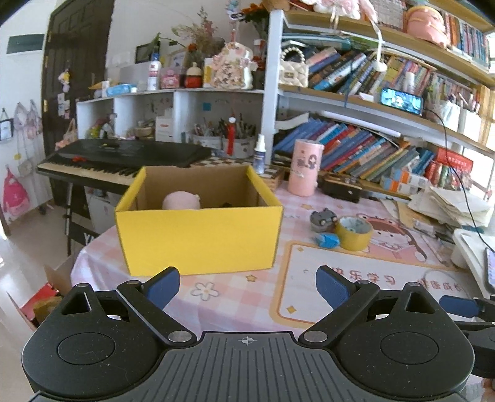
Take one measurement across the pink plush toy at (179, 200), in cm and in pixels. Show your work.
True size ~ 7.4 cm
Edge pixels: (163, 200), (199, 200)
Size in pixels = 199 - 163 = 36 px
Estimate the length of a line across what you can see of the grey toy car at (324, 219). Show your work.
True size ~ 6.1 cm
Edge pixels: (309, 221), (337, 219)
Size in pixels = sqrt((337 - 309)**2 + (221 - 219)**2) = 28 px
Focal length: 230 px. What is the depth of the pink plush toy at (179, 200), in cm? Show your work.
Distance from the camera = focal length * true size / size in pixels = 230 * 7.4 / 36 = 47.3 cm
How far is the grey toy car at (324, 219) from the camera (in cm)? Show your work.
Distance from the camera = focal length * true size / size in pixels = 230 * 6.1 / 28 = 50.1 cm
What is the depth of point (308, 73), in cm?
68.8
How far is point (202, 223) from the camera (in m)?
0.309
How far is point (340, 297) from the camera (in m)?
0.102
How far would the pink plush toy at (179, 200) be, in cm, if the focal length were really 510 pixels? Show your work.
Distance from the camera = focal length * true size / size in pixels = 510 * 7.4 / 36 = 104.8 cm
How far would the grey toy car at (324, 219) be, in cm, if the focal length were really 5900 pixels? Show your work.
Distance from the camera = focal length * true size / size in pixels = 5900 * 6.1 / 28 = 1285.4 cm
